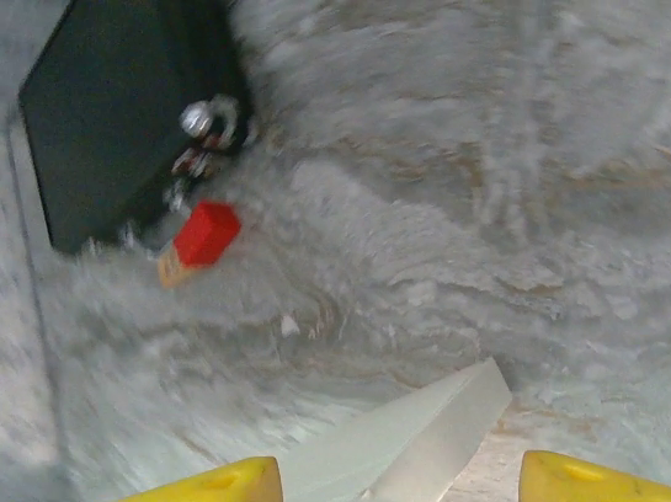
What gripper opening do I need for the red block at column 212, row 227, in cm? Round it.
4cm.

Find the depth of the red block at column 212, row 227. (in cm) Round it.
40cm.

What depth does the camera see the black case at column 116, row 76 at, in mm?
406mm.

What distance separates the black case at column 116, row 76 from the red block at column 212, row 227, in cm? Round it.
15cm.

